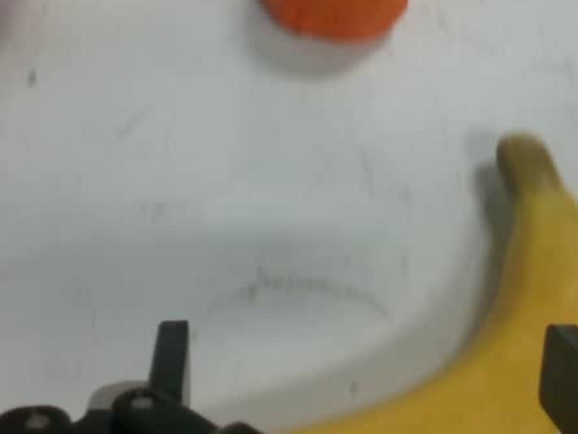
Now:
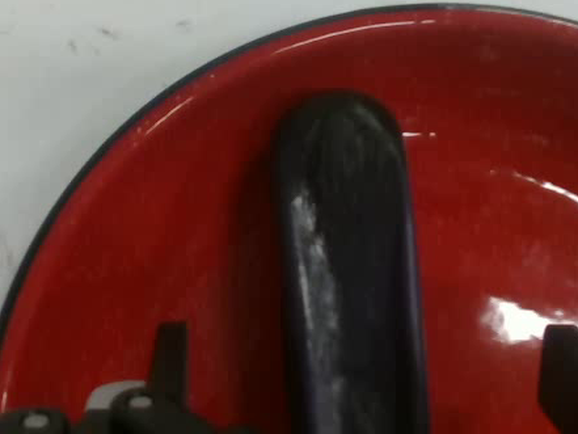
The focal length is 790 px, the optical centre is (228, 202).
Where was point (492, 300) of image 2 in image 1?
out of view
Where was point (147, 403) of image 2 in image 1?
on the gripper
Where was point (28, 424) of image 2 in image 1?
on the gripper
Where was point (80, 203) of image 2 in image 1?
out of view
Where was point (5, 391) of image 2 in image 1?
out of view
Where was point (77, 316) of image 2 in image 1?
out of view
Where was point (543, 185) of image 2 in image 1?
out of view
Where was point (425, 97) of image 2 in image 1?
out of view
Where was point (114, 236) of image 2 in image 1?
out of view
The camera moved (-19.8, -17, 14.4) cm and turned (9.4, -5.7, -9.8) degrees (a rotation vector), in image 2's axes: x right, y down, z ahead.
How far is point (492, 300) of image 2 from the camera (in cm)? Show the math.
In image 1: out of view, so can't triangulate
Depth ≈ 23.7 cm
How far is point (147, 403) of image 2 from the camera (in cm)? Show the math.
In image 1: it moves with the camera, so can't triangulate
Depth ≈ 12.9 cm
